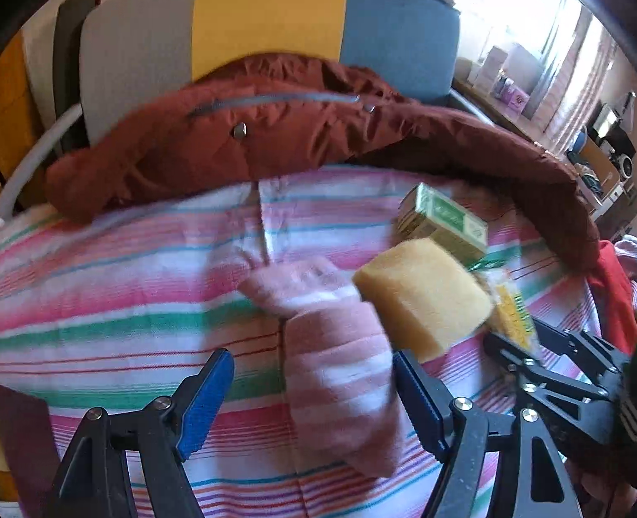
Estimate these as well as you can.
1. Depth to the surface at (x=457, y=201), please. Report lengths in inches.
9.3 inches
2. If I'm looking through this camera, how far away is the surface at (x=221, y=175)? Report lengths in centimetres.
17.0 centimetres
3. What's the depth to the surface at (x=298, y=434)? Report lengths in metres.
0.095 metres
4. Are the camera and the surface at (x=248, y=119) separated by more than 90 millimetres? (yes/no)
yes
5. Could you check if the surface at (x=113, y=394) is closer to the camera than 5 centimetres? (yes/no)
no
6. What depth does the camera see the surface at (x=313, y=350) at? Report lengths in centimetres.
9.6 centimetres
